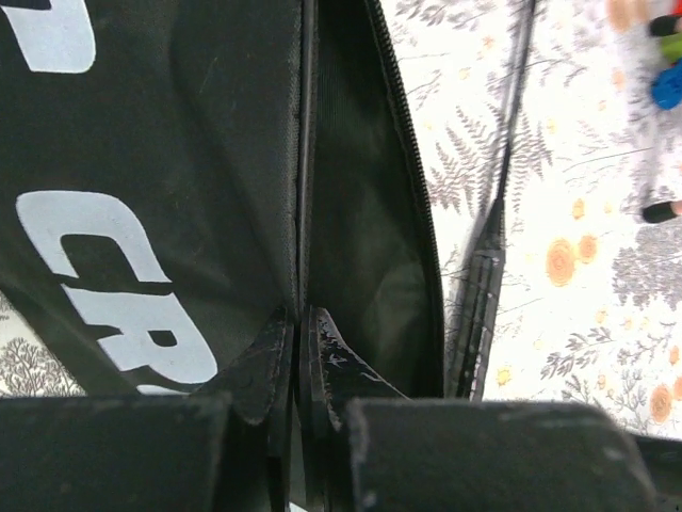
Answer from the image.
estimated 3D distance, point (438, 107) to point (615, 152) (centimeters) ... 22.6
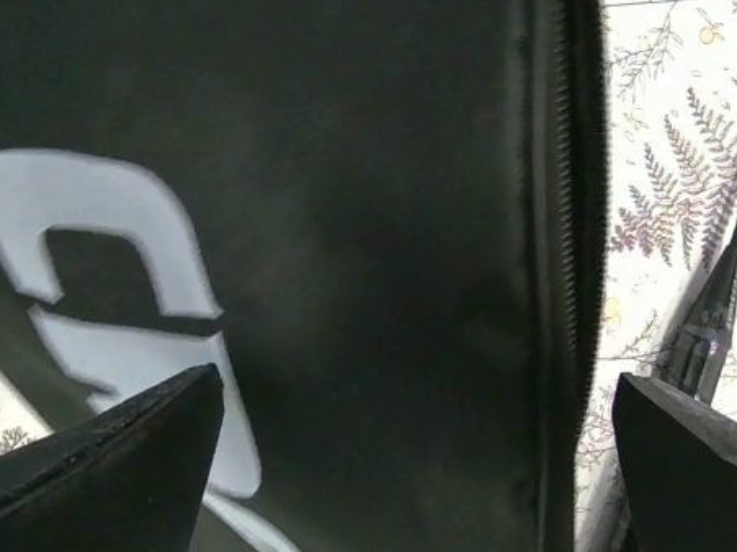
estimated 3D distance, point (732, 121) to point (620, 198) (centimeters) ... 7.8
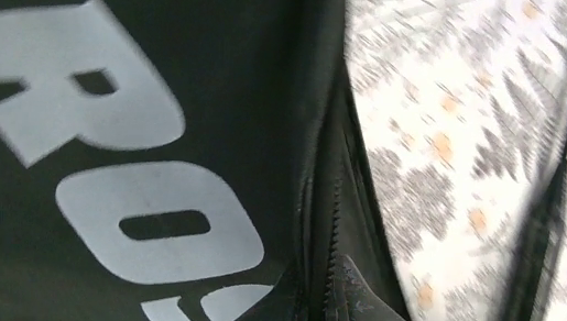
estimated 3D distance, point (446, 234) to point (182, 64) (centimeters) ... 18.8
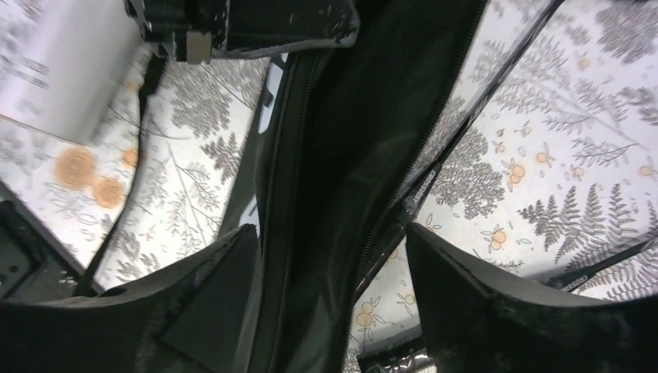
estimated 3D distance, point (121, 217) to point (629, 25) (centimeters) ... 49.1
